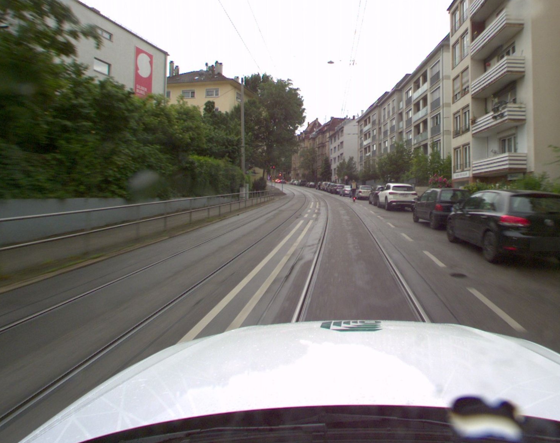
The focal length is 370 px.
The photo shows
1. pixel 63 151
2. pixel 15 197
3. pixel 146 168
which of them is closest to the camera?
pixel 15 197

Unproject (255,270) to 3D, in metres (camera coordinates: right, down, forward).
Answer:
(-0.36, 0.84, 6.87)

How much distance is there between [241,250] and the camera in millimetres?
9091

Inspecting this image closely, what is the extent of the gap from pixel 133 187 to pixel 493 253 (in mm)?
13023

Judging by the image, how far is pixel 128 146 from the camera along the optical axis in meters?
15.0

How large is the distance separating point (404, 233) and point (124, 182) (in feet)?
33.4

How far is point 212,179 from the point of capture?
25.0m

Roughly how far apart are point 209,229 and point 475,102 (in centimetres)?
2045

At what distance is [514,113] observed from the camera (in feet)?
59.9

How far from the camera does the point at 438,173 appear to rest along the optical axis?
3353 centimetres

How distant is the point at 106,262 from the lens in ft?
27.2

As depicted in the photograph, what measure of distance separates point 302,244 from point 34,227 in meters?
6.88

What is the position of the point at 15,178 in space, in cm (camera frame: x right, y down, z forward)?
(-617, -108, 1010)

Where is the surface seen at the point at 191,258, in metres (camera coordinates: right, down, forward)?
(-1.76, 0.73, 8.36)

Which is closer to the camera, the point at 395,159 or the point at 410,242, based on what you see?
the point at 410,242

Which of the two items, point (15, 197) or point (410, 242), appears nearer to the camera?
point (410, 242)

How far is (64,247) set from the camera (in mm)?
9798

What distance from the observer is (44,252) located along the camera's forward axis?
920 centimetres

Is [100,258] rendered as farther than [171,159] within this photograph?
No

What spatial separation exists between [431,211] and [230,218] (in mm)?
8719

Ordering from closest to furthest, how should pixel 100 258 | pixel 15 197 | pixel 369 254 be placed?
pixel 369 254 → pixel 100 258 → pixel 15 197

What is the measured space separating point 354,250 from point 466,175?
20.4 metres

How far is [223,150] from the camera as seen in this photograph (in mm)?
28176
